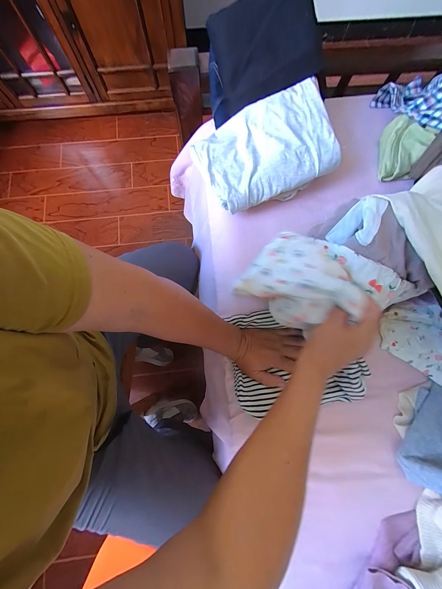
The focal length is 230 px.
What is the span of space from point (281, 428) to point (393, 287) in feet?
0.84

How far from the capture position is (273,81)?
0.42 metres

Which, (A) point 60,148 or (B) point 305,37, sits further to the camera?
(A) point 60,148

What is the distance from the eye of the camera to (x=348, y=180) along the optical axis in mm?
477

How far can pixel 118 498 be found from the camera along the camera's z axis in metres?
0.39

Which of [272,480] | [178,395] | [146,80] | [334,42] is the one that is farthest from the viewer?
[334,42]

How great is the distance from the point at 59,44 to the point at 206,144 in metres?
1.24

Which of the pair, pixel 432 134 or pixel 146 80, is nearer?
pixel 432 134

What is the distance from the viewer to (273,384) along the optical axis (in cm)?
39.0

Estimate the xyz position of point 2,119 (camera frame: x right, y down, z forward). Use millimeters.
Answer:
(-1122, -899, 1164)

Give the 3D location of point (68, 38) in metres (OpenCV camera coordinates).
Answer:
(-0.679, -1.142, 1.012)

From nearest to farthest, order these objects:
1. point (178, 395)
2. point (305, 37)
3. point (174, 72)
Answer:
point (305, 37) < point (174, 72) < point (178, 395)

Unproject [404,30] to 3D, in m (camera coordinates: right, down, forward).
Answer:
(0.933, -1.348, 1.155)

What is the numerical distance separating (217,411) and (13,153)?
5.598 feet

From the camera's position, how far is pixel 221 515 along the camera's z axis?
205 millimetres

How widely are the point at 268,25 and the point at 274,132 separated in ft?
0.56

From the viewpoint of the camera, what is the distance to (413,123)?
1.477 ft

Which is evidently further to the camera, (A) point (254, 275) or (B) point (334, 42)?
(B) point (334, 42)

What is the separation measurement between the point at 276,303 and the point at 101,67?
1.43 m

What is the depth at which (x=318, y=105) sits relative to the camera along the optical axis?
16.09 inches

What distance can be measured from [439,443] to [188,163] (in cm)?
82.7

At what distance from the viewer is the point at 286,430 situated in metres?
0.24

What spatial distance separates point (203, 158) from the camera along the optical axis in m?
0.44
